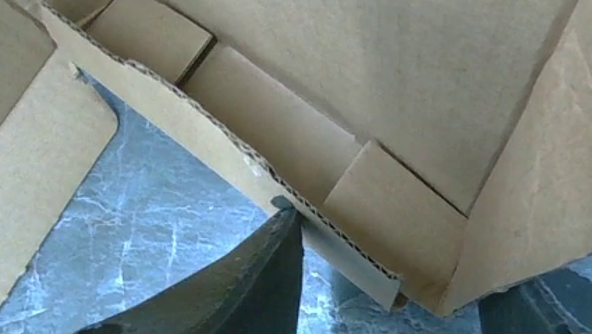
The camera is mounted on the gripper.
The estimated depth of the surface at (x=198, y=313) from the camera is 9 cm.
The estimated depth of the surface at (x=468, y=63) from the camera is 9 cm.
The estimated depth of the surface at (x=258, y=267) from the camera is 10 cm.
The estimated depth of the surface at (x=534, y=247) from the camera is 9 cm.
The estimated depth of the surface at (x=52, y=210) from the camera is 20 cm.
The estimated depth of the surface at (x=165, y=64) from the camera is 19 cm.
